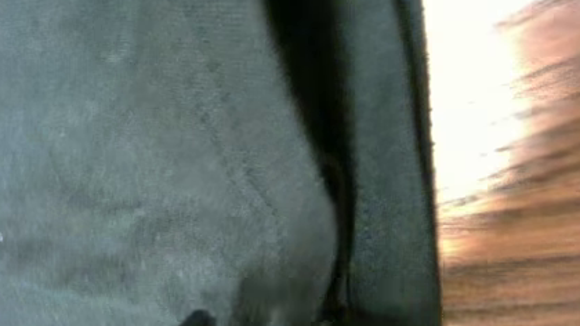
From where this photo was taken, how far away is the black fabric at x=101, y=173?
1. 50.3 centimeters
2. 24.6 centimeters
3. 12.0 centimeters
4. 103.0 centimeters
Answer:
3. 12.0 centimeters
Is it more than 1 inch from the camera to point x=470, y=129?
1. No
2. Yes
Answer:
2. Yes
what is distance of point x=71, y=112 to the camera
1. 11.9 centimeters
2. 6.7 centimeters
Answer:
1. 11.9 centimeters
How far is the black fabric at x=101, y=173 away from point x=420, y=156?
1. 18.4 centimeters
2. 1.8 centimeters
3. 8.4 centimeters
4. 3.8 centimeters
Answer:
3. 8.4 centimeters
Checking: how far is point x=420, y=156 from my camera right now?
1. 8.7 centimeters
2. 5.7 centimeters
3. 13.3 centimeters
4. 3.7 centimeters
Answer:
1. 8.7 centimeters
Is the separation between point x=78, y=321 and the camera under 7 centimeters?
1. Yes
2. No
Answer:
2. No
